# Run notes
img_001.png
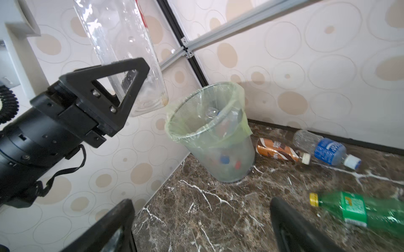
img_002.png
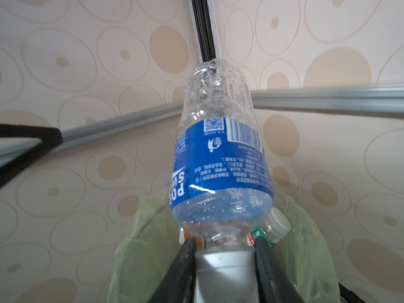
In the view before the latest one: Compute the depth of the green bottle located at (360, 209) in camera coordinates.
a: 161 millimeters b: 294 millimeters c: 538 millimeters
b
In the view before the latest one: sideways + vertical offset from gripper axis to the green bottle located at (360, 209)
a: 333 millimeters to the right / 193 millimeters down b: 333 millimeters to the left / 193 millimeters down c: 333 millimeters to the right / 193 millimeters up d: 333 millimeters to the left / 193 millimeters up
a
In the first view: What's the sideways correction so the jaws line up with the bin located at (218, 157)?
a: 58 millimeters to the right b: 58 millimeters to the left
a
